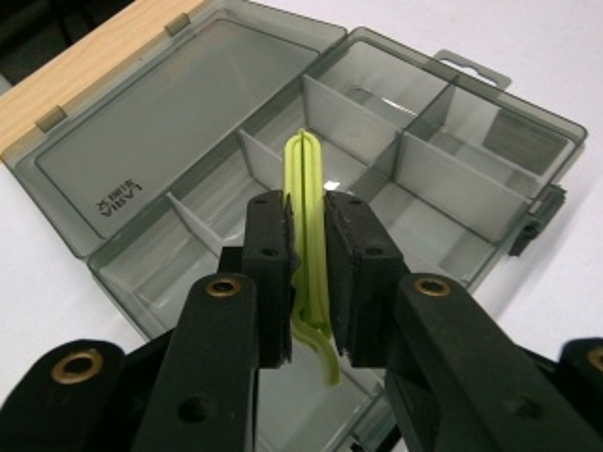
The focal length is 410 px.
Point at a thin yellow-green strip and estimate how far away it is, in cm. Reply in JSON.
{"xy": [309, 217], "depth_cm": 9.7}
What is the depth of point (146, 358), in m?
0.070
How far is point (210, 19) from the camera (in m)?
0.307
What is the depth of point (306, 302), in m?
0.096
